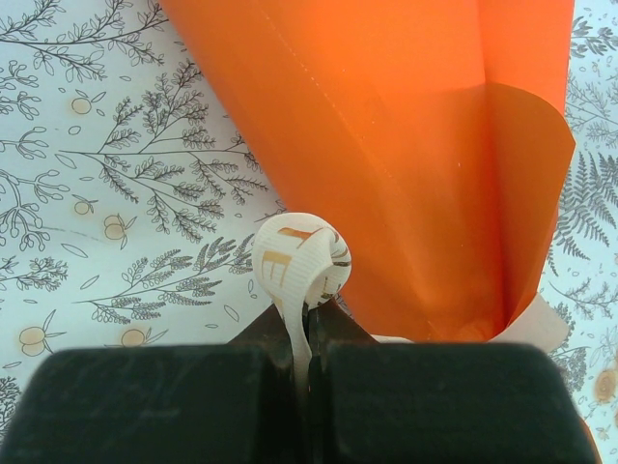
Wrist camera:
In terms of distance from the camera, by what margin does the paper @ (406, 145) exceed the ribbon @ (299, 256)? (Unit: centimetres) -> 6.5 centimeters
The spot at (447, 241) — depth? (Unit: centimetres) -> 18.5 centimeters
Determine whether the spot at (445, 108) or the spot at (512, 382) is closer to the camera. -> the spot at (512, 382)
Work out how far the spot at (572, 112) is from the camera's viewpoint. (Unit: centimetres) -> 33.4 centimeters
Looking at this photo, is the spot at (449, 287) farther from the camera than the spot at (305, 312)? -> yes
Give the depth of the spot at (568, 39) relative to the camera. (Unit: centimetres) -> 18.9 centimeters
